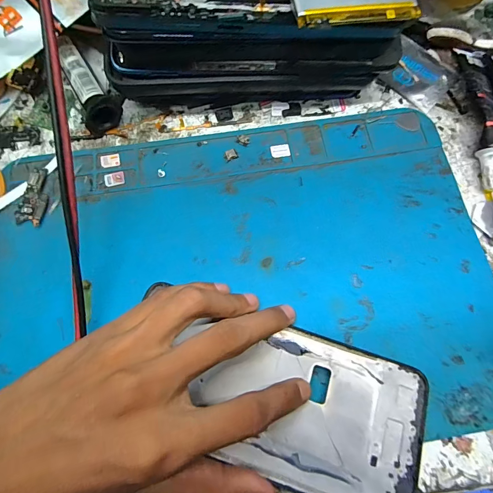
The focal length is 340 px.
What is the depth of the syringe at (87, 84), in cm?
23.3
